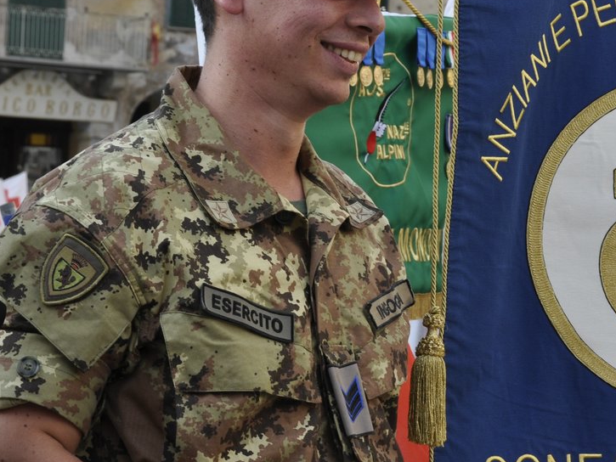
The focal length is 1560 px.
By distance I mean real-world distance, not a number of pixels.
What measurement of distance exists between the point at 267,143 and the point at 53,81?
70.9 ft

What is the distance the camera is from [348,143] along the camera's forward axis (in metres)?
5.72

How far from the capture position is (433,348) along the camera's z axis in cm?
263

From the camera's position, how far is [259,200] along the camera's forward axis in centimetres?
224

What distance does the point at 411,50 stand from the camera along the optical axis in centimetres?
583

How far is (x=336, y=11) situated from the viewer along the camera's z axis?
229cm

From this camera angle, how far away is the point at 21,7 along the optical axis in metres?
23.0

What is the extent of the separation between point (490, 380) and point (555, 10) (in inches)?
27.4

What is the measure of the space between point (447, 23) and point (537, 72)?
3.46 m

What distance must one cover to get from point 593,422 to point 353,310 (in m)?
0.74

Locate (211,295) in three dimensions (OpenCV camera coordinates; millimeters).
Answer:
(-130, 86, 2105)

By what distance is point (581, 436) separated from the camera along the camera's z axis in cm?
283

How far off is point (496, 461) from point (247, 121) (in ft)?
2.66

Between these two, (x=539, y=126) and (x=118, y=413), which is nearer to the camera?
(x=118, y=413)

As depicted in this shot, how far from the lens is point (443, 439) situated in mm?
2599

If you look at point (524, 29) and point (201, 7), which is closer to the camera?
point (201, 7)

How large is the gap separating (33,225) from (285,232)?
0.39 metres

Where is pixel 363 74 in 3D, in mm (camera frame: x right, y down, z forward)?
(201, -571, 5671)

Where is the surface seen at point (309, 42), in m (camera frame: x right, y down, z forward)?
(0.00, -0.28, 2.28)

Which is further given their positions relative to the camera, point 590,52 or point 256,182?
point 590,52

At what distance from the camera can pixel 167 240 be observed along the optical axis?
2110mm
